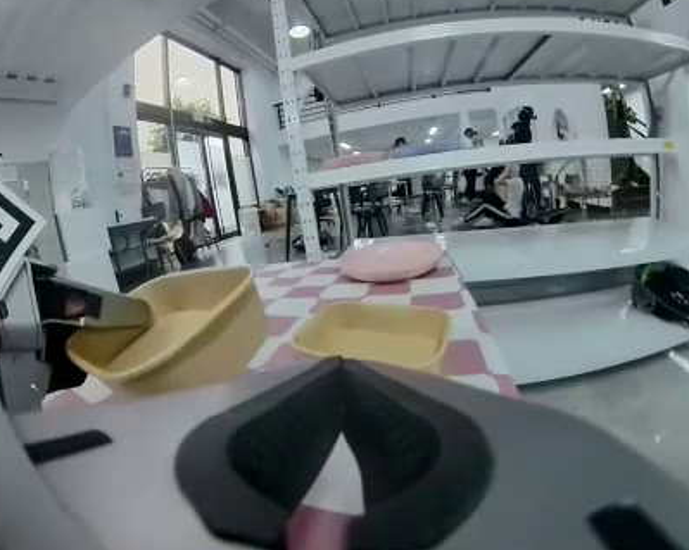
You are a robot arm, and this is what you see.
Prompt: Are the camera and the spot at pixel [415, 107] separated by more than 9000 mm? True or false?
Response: false

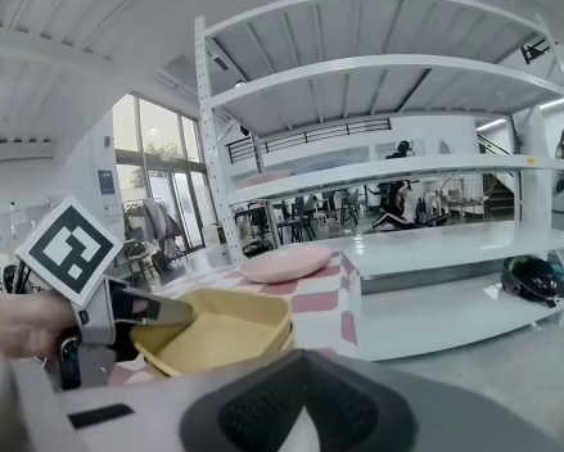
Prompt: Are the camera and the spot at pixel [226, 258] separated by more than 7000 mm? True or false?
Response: false

